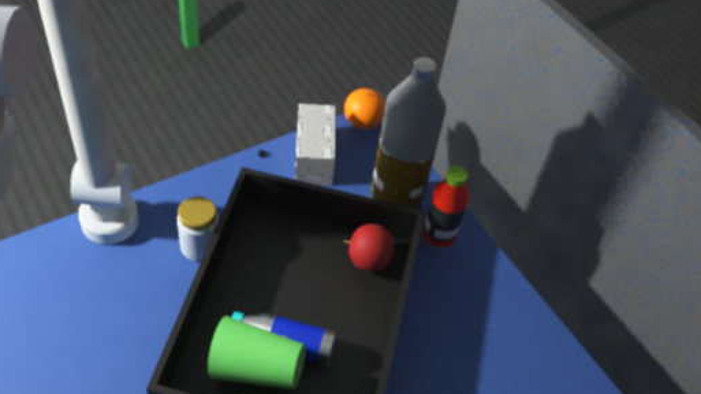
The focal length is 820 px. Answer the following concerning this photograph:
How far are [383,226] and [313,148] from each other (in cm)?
17.3

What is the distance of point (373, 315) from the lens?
4.095 feet

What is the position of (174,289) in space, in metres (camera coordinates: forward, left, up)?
(1.246, 0.269, -0.141)

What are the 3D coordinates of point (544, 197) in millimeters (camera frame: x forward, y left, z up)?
(1466, -339, -1)

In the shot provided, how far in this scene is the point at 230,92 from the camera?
2828mm

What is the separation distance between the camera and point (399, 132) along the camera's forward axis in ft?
3.944

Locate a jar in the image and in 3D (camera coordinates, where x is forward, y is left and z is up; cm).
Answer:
(196,226), at (120.9, 22.9, -4.4)

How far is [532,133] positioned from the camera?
142.8cm

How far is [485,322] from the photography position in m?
1.263

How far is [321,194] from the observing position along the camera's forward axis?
4.278 feet

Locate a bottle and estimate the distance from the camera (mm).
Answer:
(447, 208), 1265 mm

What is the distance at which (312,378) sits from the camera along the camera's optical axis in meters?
1.174

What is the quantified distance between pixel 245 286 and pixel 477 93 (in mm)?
578

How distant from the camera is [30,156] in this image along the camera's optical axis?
256.9cm

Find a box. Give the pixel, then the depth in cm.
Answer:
[316,144], 136.4 cm

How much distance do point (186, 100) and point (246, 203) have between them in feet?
4.977

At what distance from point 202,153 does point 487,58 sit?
1.386 m
